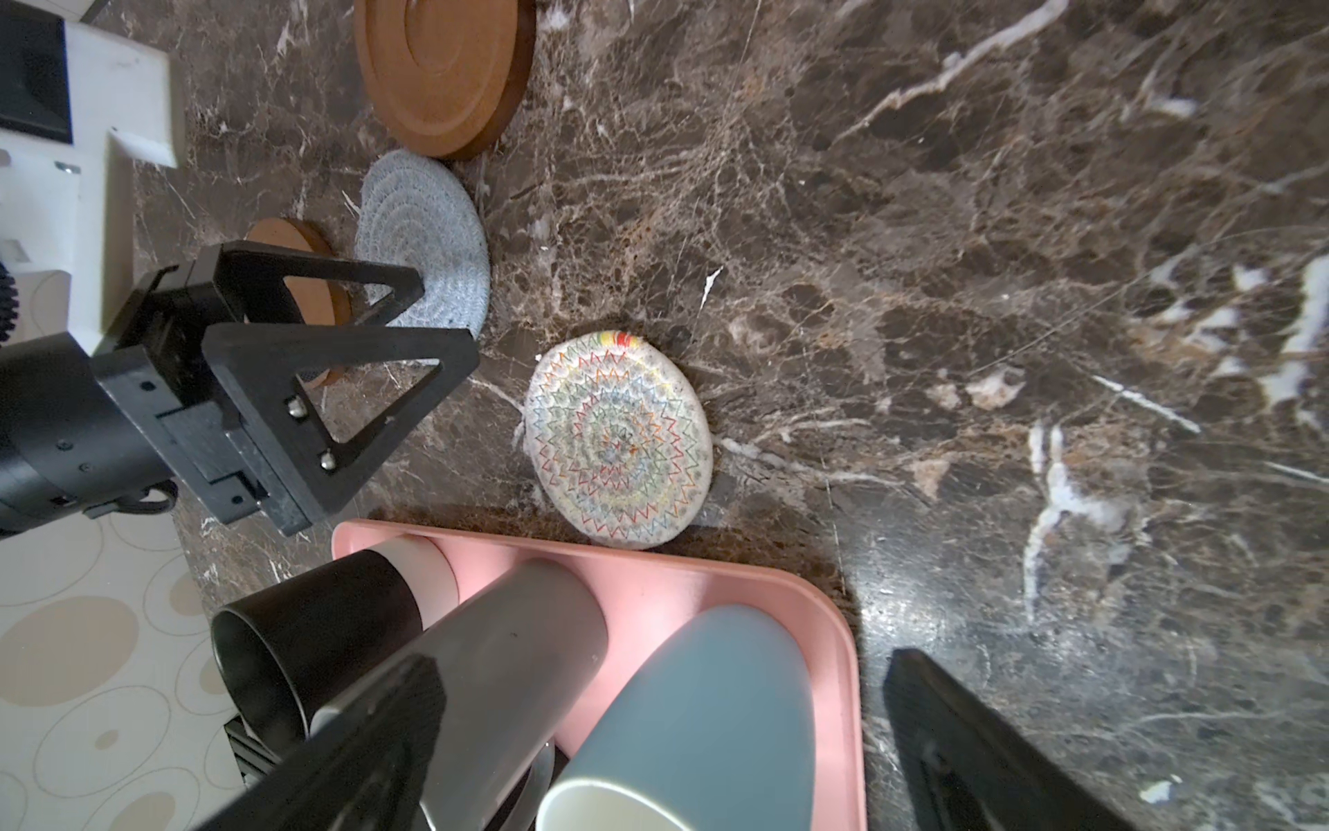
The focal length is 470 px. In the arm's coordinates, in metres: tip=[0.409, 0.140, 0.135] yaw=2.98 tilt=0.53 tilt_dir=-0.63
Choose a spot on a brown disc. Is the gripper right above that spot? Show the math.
Brown disc: at (445, 53)
Where the gripper would land: (791, 473)
Gap right in the image ≈ -0.170 m
Gap up in the image ≈ 0.175 m
Image right, in the arm's axes = (cos(yaw), sin(yaw)) = (cos(2.98), sin(2.98)) = (-0.987, 0.161)
Image up, in the arm's axes = (-sin(yaw), cos(yaw)) = (-0.161, -0.987)
Move = gap right × image right + gap up × image up = -0.170 × (-0.987, 0.161) + 0.175 × (-0.161, -0.987) = (0.140, -0.200) m
Goal = tip + move = (0.409, 0.140) + (0.140, -0.200) = (0.549, -0.060) m
Distance to move = √(0.140² + (-0.200)²) = 0.244 m
Lined up (within 0.02 m)? 0.244 ≥ 0.02, so no
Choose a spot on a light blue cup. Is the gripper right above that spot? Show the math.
Light blue cup: at (698, 751)
Where the gripper would land: (791, 473)
Gap right in the image ≈ -0.005 m
Gap up in the image ≈ -0.054 m
Image right, in the arm's axes = (cos(yaw), sin(yaw)) = (cos(2.98), sin(2.98)) = (-0.987, 0.161)
Image up, in the arm's axes = (-sin(yaw), cos(yaw)) = (-0.161, -0.987)
Move = gap right × image right + gap up × image up = -0.005 × (-0.987, 0.161) + (-0.054) × (-0.161, -0.987) = (0.014, 0.052) m
Goal = tip + move = (0.409, 0.140) + (0.014, 0.052) = (0.423, 0.192) m
Distance to move = √(0.014² + 0.052²) = 0.054 m
Lined up (within 0.02 m)? 0.054 ≥ 0.02, so no
